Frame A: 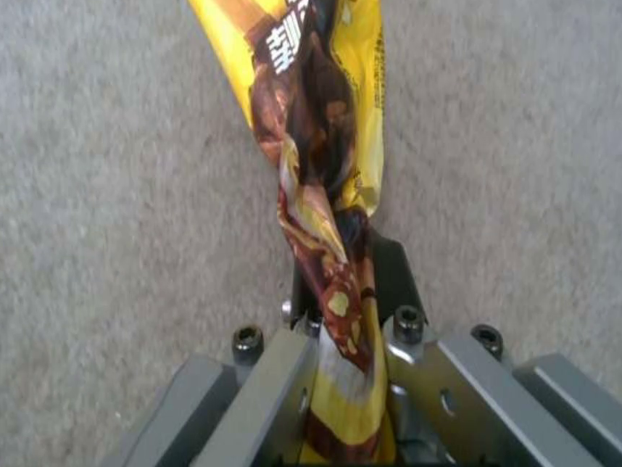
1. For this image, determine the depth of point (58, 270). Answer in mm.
About 124 millimetres.
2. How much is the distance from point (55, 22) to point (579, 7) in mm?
About 273 millimetres.
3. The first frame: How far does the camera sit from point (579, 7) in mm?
About 200 millimetres.
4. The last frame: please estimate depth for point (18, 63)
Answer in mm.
About 148 millimetres.
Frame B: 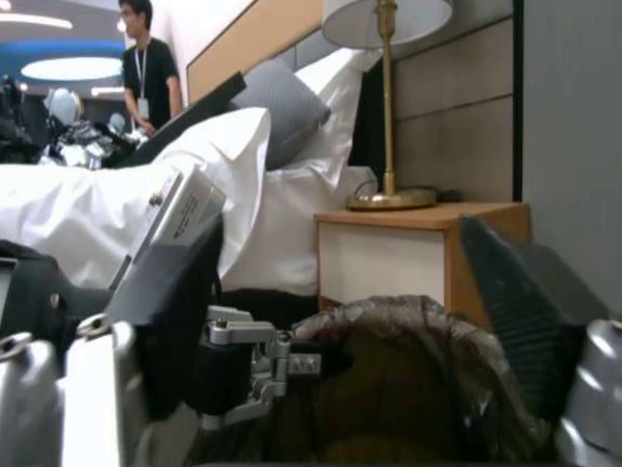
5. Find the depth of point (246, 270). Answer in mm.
About 793 millimetres.
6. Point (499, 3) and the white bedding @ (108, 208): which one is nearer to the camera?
The white bedding @ (108, 208).
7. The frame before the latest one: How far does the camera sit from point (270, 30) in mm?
About 111 millimetres.
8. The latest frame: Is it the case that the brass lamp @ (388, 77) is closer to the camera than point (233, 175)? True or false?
False.
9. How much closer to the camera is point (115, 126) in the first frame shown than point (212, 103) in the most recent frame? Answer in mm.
697 millimetres.
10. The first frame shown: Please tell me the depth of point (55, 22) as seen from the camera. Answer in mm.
About 156 millimetres.
